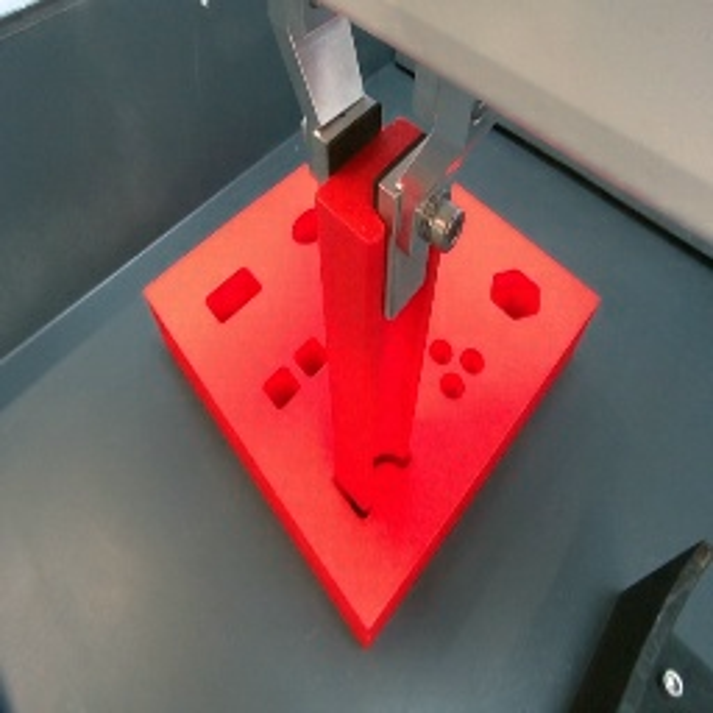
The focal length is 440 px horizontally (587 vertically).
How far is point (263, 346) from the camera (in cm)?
28.1
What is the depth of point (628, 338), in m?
0.34
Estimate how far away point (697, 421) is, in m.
0.31
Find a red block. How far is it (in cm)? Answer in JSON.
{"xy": [240, 313], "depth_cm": 29.3}
